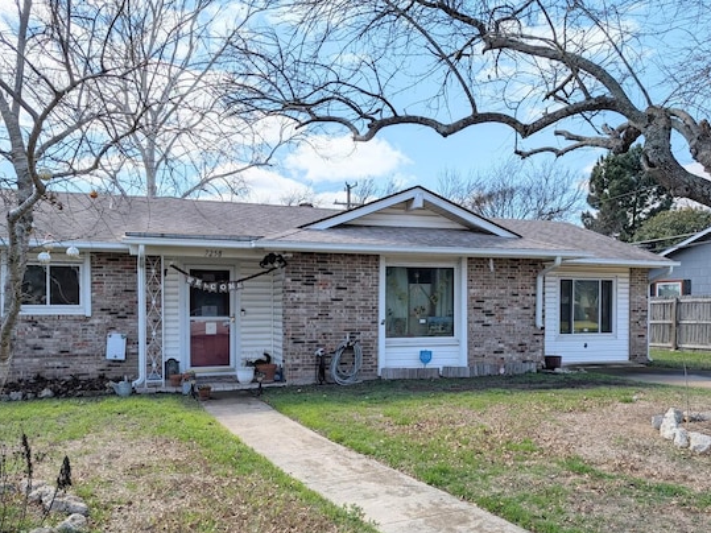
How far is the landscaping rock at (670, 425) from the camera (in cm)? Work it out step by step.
Opposite edges: (676, 409), (663, 438)
Real size ≈ 36.2 cm
Size in the image = √((676 − 663)² + (438 − 409)²) = 32 px
Focal length ≈ 600 px
Distance from the camera = focal length × real size ÷ size in the image = 600 × 36.2 ÷ 32 = 678.8 cm
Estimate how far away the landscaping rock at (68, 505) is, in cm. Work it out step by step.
Opposite edges: (43, 503), (87, 506)
Real size ≈ 31.8 cm
Size in the image = √((87 − 43)² + (506 − 503)²) = 44 px
Distance from the camera = focal length × real size ÷ size in the image = 600 × 31.8 ÷ 44 = 433.6 cm
